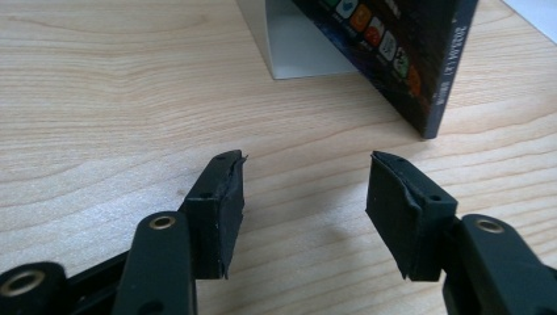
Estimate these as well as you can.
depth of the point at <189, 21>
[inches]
I'd estimate 7 in.

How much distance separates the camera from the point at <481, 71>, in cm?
The camera is 20 cm from the point at <481, 71>.

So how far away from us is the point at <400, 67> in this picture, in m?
Looks like 0.15 m.

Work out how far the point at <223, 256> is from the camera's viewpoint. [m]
Its depth is about 0.07 m.

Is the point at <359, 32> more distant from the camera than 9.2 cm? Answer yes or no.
Yes.

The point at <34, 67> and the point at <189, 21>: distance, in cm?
About 8 cm.

